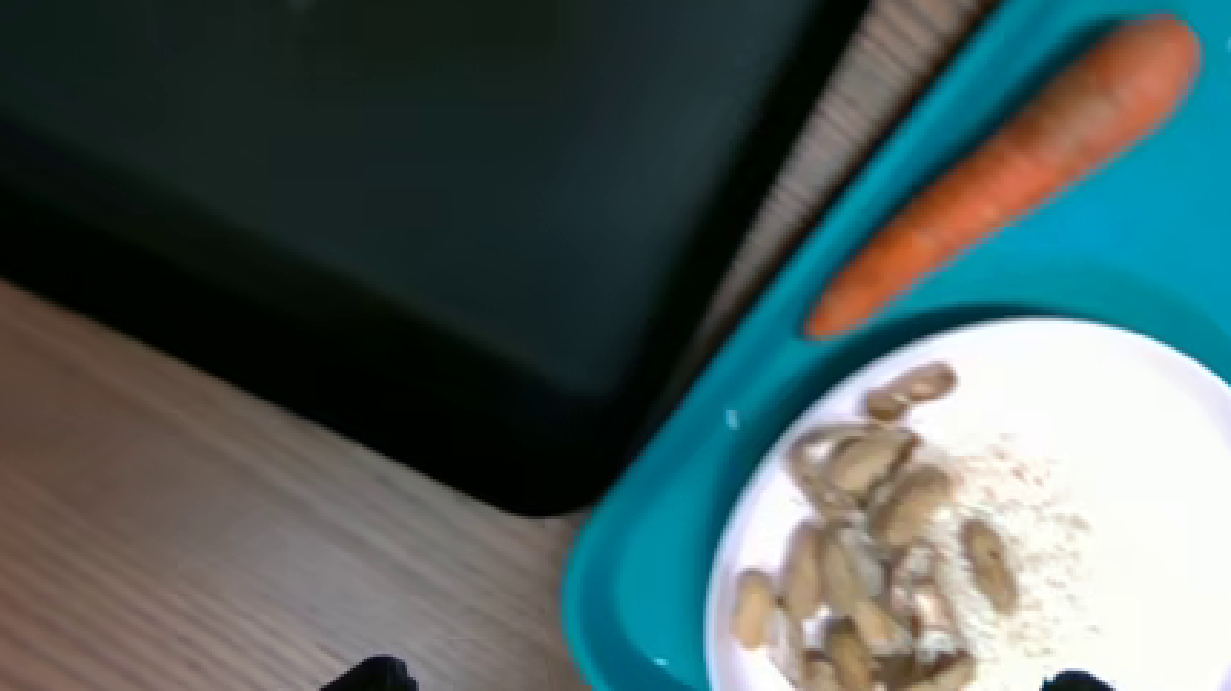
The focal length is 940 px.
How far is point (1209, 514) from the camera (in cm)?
28.9
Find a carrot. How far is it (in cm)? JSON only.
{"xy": [1114, 93], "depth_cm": 24.2}
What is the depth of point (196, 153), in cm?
25.1
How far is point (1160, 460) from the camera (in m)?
0.28
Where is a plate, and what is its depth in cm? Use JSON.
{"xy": [1109, 448], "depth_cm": 28.4}
